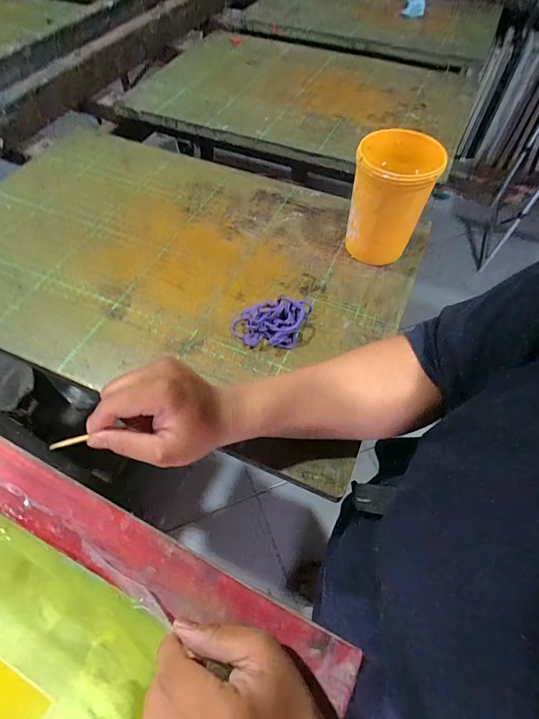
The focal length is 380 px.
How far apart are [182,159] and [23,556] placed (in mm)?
567

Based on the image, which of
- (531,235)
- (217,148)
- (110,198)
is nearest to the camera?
(110,198)

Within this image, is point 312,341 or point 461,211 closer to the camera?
point 312,341

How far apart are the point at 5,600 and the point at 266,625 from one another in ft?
0.563

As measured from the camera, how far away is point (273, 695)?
0.620 ft

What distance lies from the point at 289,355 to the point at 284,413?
10.6cm

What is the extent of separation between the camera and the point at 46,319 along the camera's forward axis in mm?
426

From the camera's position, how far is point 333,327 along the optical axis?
1.386 feet

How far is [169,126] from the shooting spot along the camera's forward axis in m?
0.705

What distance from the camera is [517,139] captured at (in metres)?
2.064

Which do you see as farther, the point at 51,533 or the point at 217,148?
the point at 217,148

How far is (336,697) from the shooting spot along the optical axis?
23.4 cm

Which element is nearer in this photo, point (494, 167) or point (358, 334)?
point (358, 334)

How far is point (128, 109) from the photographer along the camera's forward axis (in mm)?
731

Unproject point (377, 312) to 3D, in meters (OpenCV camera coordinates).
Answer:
(0.124, -0.054, 0.436)

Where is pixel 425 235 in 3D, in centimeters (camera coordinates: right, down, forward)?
(21.4, -17.0, 51.7)

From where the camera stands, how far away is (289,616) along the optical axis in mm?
255

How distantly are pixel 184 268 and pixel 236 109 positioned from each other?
0.432 meters

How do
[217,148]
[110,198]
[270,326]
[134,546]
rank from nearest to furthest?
[134,546] < [270,326] < [110,198] < [217,148]

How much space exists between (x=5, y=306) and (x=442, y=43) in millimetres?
1260

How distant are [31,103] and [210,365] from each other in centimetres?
79.8

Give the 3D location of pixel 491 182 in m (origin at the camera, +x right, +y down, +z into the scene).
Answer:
(1.299, -1.033, 2.206)

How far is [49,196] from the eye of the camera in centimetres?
55.1
